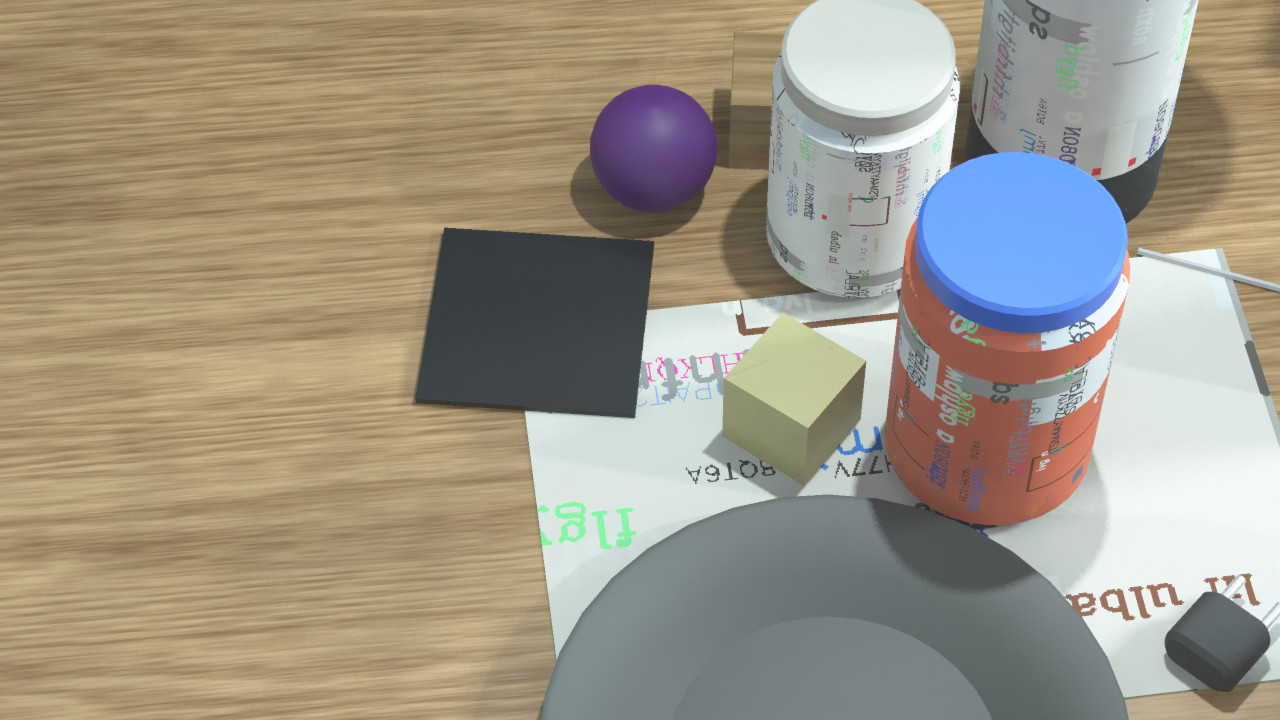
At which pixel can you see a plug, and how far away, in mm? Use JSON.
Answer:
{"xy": [1219, 638], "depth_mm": 1066}

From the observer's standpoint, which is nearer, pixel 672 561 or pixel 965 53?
pixel 672 561

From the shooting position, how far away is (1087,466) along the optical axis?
112.6 centimetres

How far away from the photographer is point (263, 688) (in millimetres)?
1081

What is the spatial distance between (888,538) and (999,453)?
61 mm

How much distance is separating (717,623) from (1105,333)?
19.4cm

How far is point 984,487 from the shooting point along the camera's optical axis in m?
1.094

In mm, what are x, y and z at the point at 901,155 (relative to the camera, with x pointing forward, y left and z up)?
(1112, -107, 84)

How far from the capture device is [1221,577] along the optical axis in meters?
1.107

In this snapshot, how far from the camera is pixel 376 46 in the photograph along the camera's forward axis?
1.285 m

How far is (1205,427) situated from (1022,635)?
5.52 inches

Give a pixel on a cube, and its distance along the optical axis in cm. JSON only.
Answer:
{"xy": [793, 398], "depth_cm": 111.0}

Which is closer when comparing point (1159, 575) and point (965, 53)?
point (1159, 575)

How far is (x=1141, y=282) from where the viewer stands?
3.926ft

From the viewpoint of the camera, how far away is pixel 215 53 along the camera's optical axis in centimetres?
128.4

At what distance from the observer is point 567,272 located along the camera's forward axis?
119.9 cm

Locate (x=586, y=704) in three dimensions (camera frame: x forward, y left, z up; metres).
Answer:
(1.057, 0.021, -0.134)

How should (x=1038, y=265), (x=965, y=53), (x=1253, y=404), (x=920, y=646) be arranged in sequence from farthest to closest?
(x=965, y=53)
(x=1253, y=404)
(x=920, y=646)
(x=1038, y=265)

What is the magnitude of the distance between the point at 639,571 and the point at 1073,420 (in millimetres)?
182
